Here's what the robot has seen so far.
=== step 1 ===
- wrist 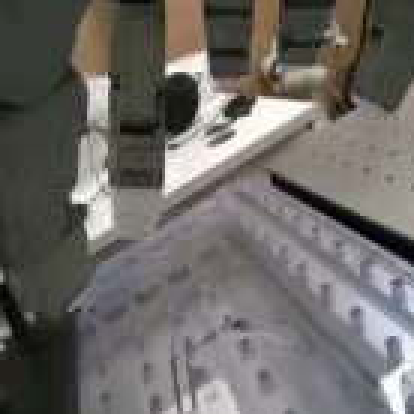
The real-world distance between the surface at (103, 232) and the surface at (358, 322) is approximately 516 millimeters.
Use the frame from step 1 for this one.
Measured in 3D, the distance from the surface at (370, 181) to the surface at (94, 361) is 210 millimeters.
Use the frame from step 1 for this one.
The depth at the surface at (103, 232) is 651 millimeters.
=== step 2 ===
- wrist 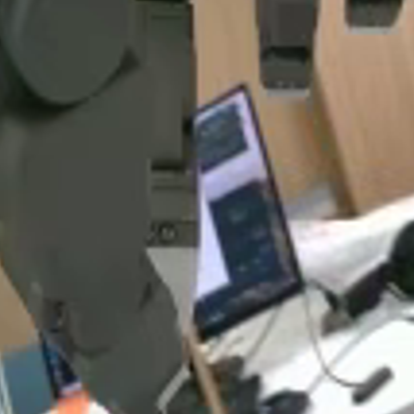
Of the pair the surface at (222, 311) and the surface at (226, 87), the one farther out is the surface at (226, 87).
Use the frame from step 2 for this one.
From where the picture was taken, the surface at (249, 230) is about 1010 millimeters away.
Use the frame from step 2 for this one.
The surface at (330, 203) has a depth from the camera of 2755 millimeters.
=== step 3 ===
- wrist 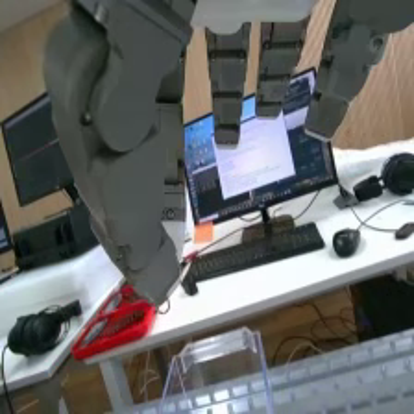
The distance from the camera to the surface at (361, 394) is 265 millimeters.
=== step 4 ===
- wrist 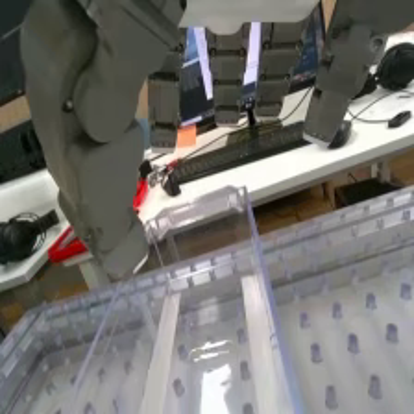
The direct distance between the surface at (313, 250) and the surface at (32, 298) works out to 695 millimeters.
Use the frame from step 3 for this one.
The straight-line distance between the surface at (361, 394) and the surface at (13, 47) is 3612 millimeters.
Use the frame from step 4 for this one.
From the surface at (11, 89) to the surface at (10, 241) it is 594 millimeters.
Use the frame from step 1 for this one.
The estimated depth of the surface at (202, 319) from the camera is 243 millimeters.
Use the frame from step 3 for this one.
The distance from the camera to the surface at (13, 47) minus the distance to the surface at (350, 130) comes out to 363 millimeters.
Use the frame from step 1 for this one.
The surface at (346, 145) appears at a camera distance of 363 millimeters.
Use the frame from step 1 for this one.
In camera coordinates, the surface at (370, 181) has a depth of 296 millimeters.
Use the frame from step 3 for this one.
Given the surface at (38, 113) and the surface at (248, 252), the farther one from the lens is the surface at (38, 113).
